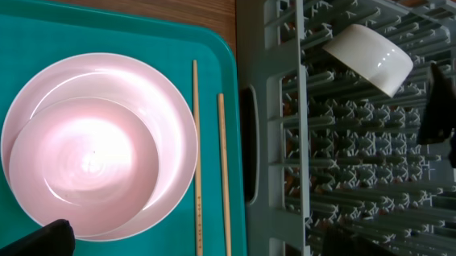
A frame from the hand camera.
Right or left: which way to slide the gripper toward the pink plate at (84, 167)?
left
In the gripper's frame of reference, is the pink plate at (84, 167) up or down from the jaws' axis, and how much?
0.067 m down
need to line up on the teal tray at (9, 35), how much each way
0.177 m left and 0.055 m up
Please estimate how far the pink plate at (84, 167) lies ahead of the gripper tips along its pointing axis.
approximately 0.153 m
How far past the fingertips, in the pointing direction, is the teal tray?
approximately 0.190 m
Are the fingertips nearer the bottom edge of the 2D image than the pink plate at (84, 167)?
yes
